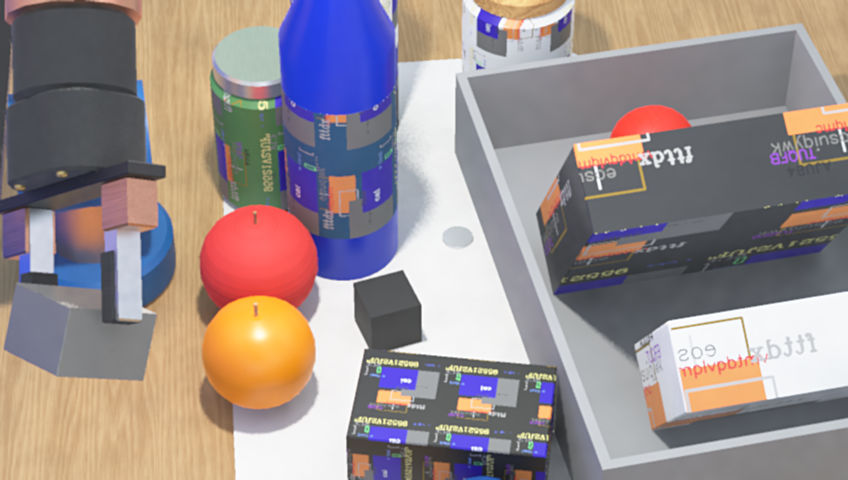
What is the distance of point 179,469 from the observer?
1.419 metres

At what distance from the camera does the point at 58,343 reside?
975mm

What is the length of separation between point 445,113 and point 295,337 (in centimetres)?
31.2

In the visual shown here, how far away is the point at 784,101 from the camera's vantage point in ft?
5.470

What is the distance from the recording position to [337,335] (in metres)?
1.501

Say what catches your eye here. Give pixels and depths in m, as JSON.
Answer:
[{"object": "box", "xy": [696, 199], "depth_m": 1.396}, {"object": "block", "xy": [76, 334], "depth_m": 0.976}]

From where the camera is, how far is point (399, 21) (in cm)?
175.5

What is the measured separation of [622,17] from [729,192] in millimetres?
389

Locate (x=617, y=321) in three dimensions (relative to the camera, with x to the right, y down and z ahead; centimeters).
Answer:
(13.1, 5.5, 150.6)

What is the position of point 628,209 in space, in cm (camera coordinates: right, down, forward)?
(12.8, -1.9, 138.9)

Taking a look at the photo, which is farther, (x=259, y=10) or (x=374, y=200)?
(x=259, y=10)

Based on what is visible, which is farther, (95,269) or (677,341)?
(95,269)

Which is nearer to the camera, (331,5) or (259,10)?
(331,5)

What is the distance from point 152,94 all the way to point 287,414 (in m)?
0.349

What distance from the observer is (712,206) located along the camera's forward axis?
139.6cm

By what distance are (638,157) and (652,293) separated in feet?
0.511

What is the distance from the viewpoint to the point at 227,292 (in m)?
1.470

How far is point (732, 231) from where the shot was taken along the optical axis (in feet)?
4.741
